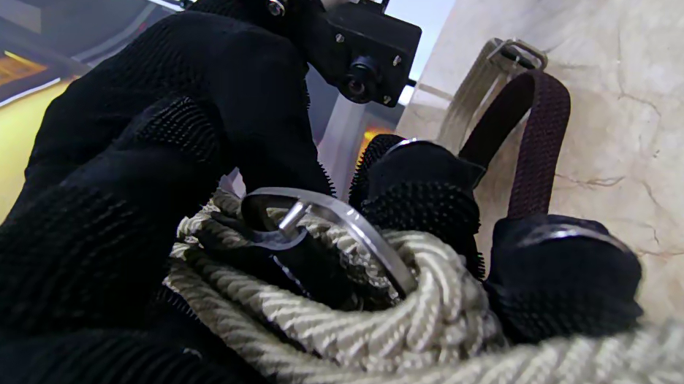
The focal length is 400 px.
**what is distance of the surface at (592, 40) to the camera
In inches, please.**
~11.1 in.

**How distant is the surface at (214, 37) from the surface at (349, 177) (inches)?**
~28.1 in.

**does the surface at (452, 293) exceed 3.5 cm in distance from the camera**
Yes.

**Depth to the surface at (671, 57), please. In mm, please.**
~207 mm.

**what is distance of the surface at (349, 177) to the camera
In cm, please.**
~84.2 cm.

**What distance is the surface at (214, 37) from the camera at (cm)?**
~13.2 cm.

